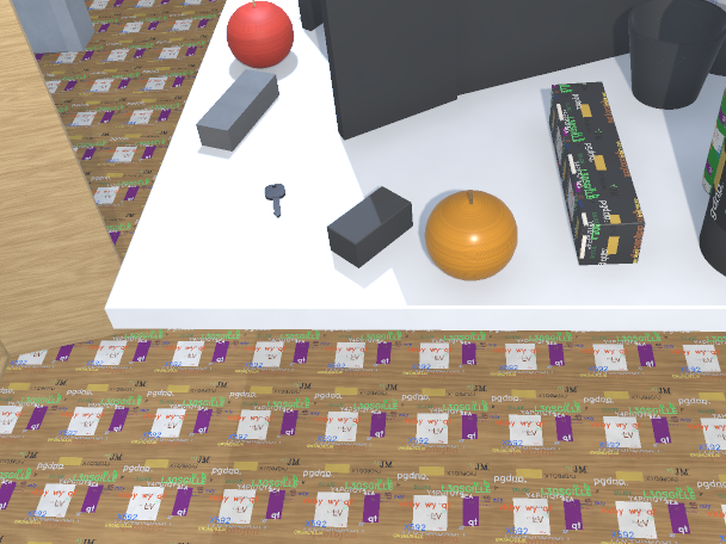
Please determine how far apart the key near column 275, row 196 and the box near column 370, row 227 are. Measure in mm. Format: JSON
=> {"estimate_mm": 121}
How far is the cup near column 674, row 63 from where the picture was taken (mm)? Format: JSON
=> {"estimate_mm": 753}
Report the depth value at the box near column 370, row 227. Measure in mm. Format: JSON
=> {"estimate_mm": 680}
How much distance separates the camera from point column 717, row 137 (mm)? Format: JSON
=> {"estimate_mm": 673}
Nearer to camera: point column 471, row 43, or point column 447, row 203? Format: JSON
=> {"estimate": "point column 447, row 203"}
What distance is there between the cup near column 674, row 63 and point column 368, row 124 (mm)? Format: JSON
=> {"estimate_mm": 285}
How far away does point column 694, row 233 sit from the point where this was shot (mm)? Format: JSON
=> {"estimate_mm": 682}
